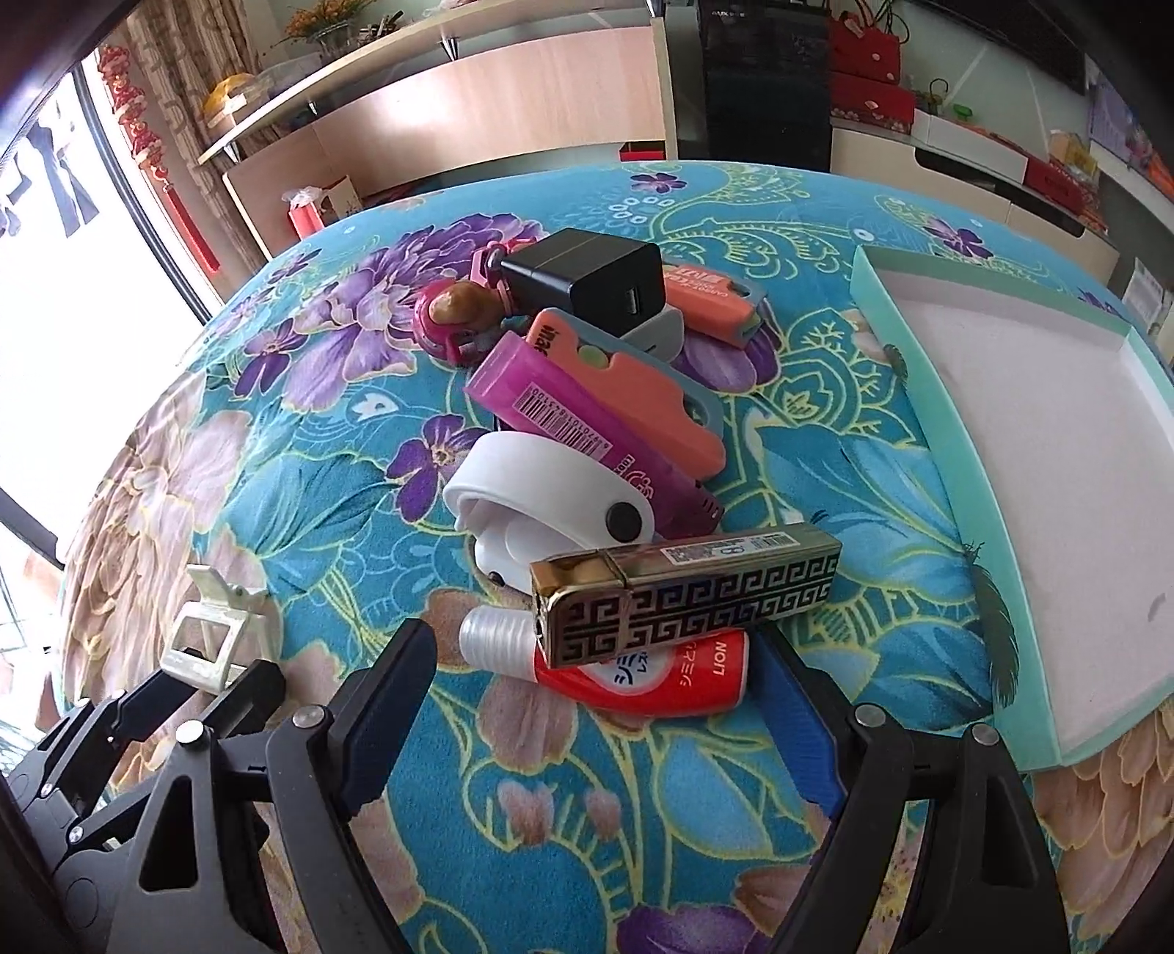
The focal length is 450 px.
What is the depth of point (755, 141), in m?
0.82
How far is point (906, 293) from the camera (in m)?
0.18
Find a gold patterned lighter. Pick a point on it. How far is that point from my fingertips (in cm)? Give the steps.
Where the fingertips would meet: pixel (588, 628), depth ~ 12.9 cm
Gold patterned lighter: pixel (601, 604), depth ~ 8.8 cm
Ahead = object depth - fingertip depth = 8.8 - 12.9 = -4.1 cm
Right of the fingertips ~ 0.2 cm
Down from the fingertips ~ -1.7 cm
Total distance = sqrt(ahead**2 + right**2 + down**2) = sqrt((-4.1)**2 + 0.2**2 + (-1.7)**2) = 4.4 cm
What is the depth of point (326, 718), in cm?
6.9
